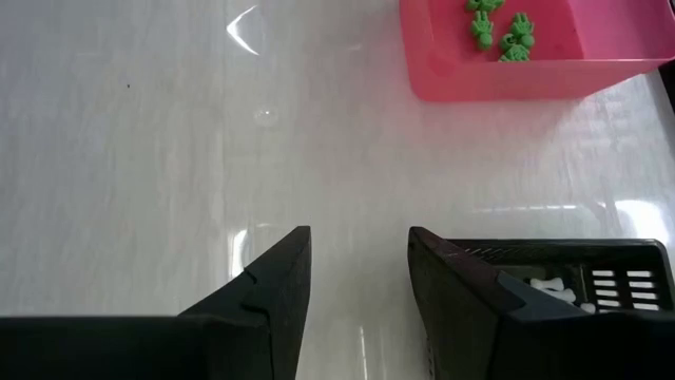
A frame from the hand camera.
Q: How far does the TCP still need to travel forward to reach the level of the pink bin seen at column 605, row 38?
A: Roughly 22.2 centimetres.
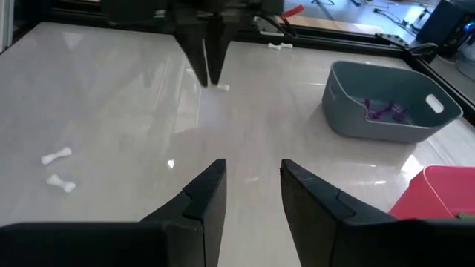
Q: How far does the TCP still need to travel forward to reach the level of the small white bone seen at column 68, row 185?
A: Roughly 9.2 centimetres.
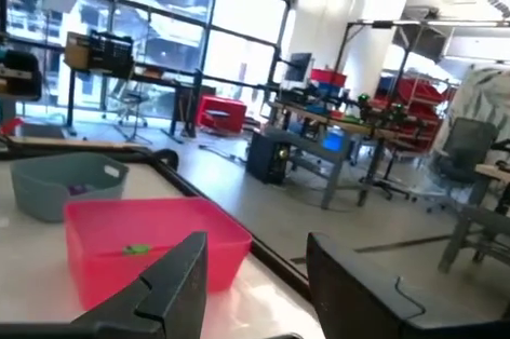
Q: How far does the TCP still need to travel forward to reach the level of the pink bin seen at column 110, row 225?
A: Roughly 28.5 centimetres.
